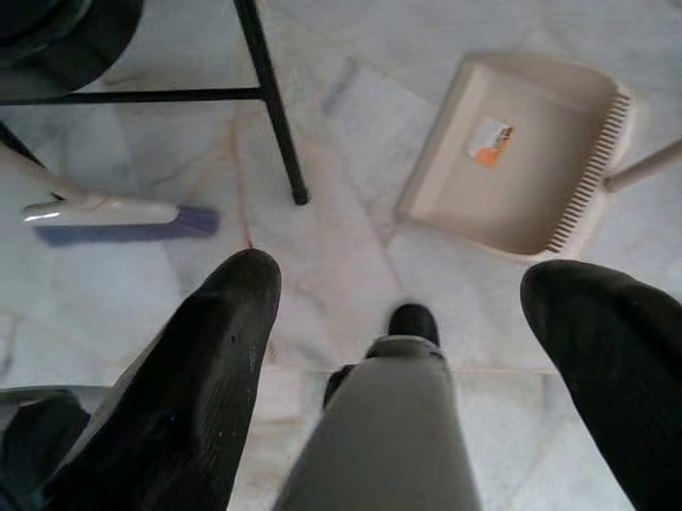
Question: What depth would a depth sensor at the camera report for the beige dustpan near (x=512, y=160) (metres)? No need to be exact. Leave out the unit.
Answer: 0.60

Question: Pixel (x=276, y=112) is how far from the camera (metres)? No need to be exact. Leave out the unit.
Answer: 0.51

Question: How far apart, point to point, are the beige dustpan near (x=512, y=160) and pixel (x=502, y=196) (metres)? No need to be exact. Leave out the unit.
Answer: 0.05

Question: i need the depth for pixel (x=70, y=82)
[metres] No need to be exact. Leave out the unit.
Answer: 0.27

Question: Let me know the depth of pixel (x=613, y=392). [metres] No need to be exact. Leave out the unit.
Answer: 0.07

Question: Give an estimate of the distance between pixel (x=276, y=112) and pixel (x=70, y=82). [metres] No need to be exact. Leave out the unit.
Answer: 0.26

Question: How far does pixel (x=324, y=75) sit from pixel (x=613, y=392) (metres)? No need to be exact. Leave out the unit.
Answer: 0.67

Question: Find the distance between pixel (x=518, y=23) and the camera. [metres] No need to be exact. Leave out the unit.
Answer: 0.62

